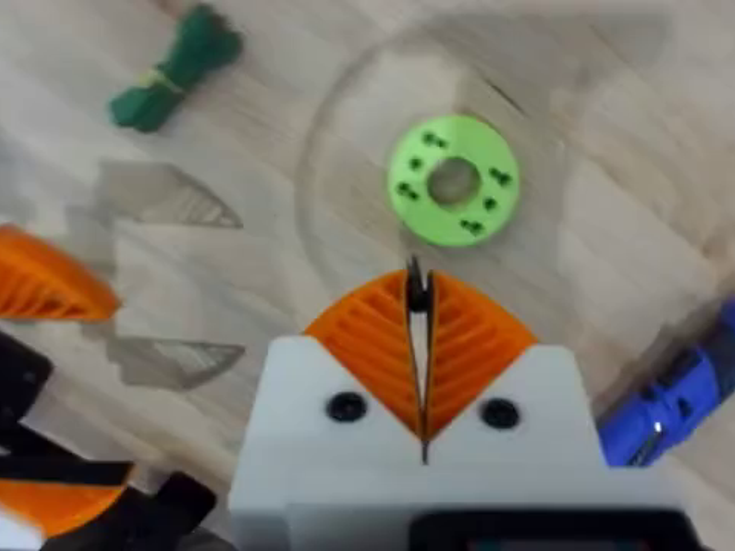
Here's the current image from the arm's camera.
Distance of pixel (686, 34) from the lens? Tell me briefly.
The z-distance from the camera to pixel (686, 34) is 350 millimetres.

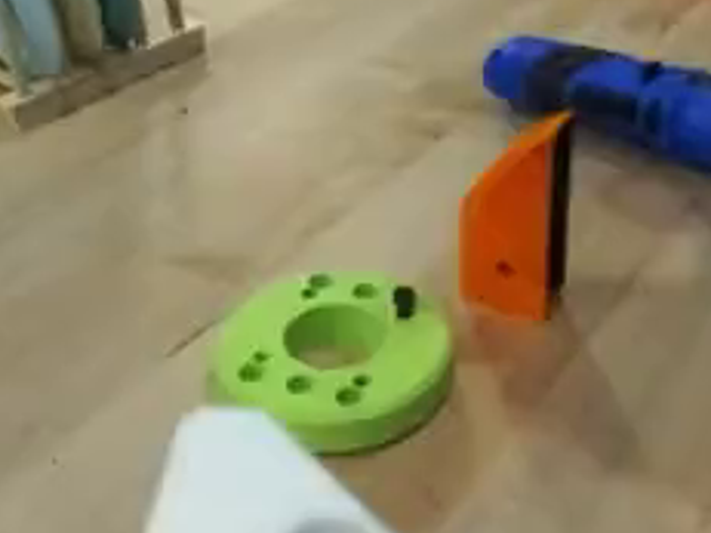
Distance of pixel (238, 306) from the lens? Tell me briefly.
The z-distance from the camera to pixel (238, 306) is 474 millimetres.

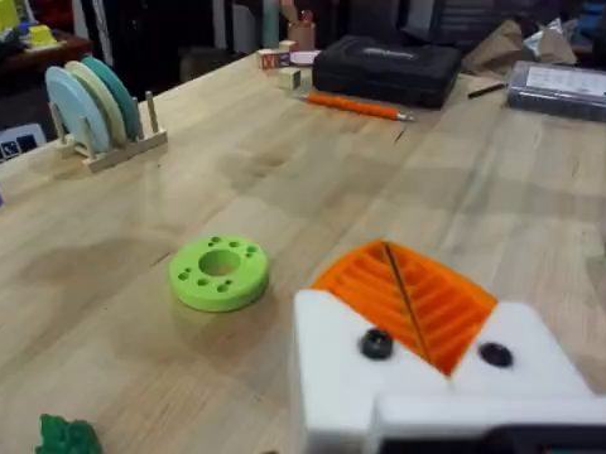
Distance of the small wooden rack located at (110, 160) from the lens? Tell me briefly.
The z-distance from the camera to the small wooden rack located at (110, 160) is 588 millimetres.

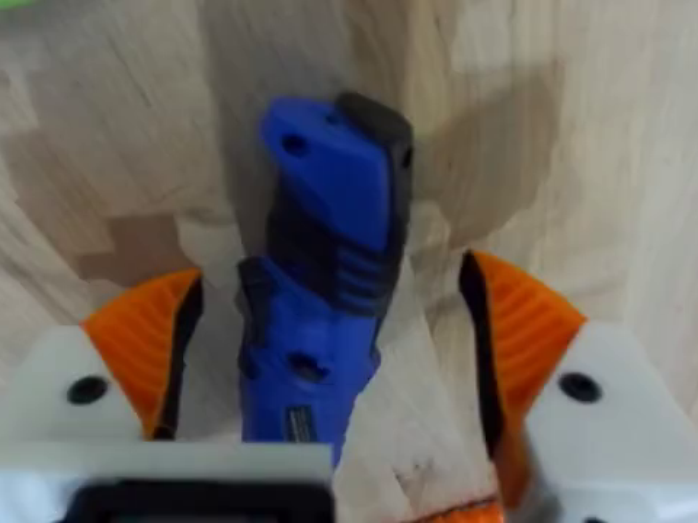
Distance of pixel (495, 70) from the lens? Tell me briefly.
The z-distance from the camera to pixel (495, 70) is 173 millimetres.

